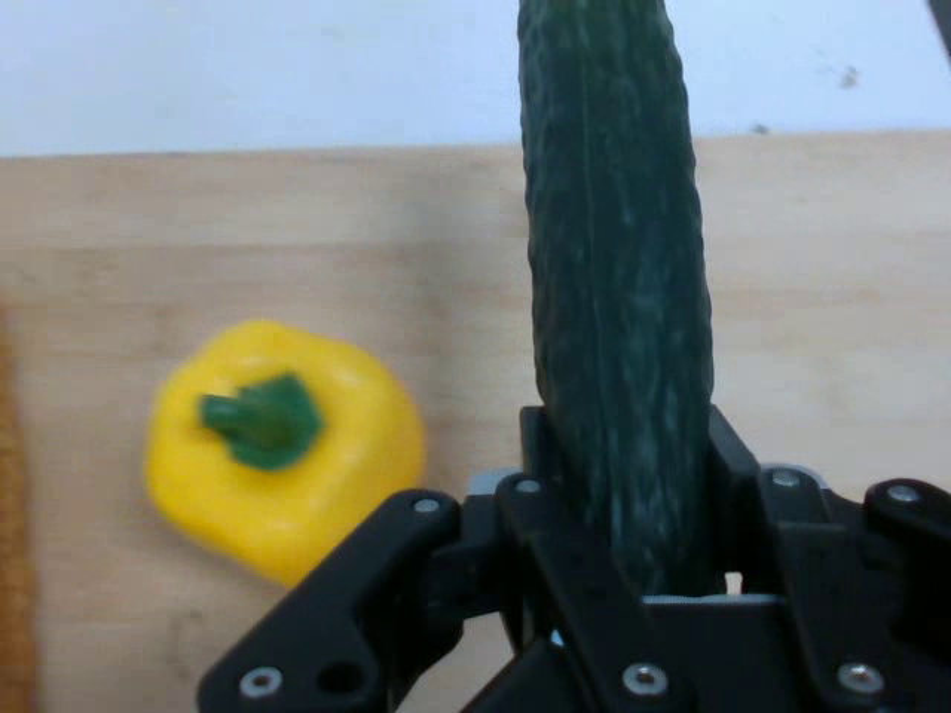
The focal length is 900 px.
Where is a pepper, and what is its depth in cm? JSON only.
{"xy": [284, 447], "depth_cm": 27.0}
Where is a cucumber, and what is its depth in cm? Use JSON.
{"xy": [612, 284], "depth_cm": 16.4}
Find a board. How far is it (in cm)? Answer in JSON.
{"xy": [832, 342], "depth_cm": 33.2}
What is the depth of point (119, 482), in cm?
33.0
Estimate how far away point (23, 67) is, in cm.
42.1
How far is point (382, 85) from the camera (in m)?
0.403
